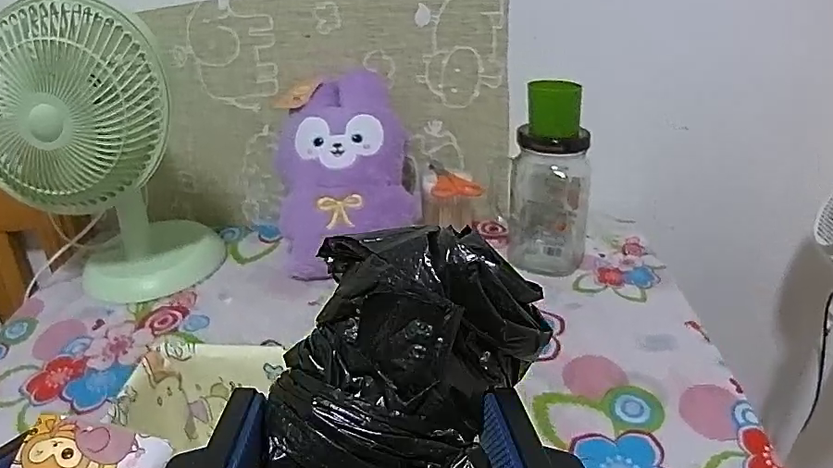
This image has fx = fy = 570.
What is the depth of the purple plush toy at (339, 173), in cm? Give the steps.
Physical span ≈ 12.6 cm
Edge pixels: (284, 184), (403, 162)
Span in the image = √((403 - 284)² + (184 - 162)²) = 121 px
Distance from the camera = focal length × physical span / span in the image = 570 × 12.6 / 121 = 59.4 cm
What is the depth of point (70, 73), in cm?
42.0
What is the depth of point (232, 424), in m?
0.104
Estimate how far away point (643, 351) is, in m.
0.438
